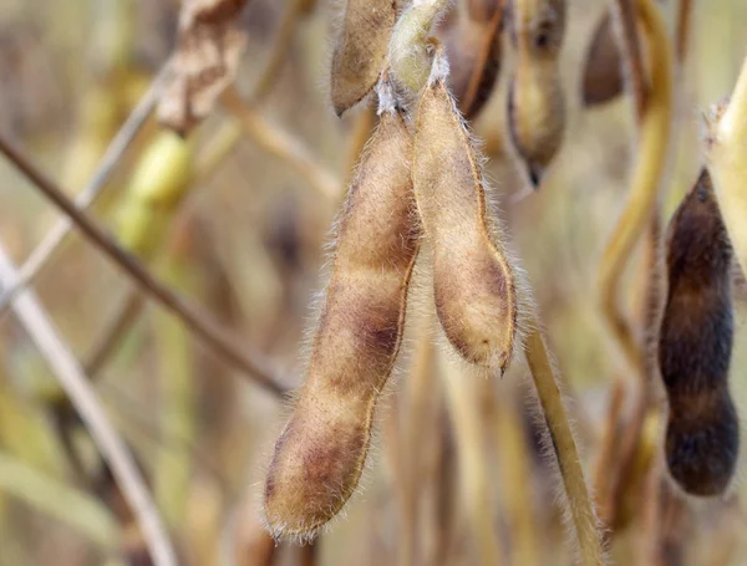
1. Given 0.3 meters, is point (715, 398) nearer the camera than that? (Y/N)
Y
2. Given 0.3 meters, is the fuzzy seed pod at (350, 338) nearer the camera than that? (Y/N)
Y
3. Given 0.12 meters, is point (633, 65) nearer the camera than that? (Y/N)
N
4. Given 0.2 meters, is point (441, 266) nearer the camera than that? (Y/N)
Y
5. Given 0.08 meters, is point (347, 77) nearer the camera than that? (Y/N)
N
